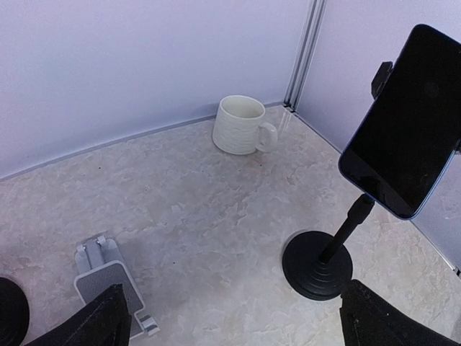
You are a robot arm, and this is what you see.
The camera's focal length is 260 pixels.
(1) Looking at the picture, would you say the cream mug located at (240, 131) is left or right of the small grey stand located at (101, 267)?
Solution: Right.
(2) The cream mug located at (240, 131) is the target. Does the phone located at (399, 153) need to go farther from the camera or closer to it to reach it? Answer with one word.
Solution: Farther.
(3) For a robot that picked up the cream mug located at (240, 131), which way would it carry it to reach the phone located at (399, 153), left or right in the frame?
Solution: Right.
(4) Against the small grey stand located at (101, 267), is the phone located at (399, 153) down or up in the picture?
Solution: Up.
(5) would the phone located at (399, 153) travel farther from the camera or closer to it on its way to the small grey stand located at (101, 267)?
Solution: Farther.
(6) In this photo, which way must the cream mug located at (240, 131) travel vertically to reach the small grey stand located at (101, 267): up or down?
Solution: Down.
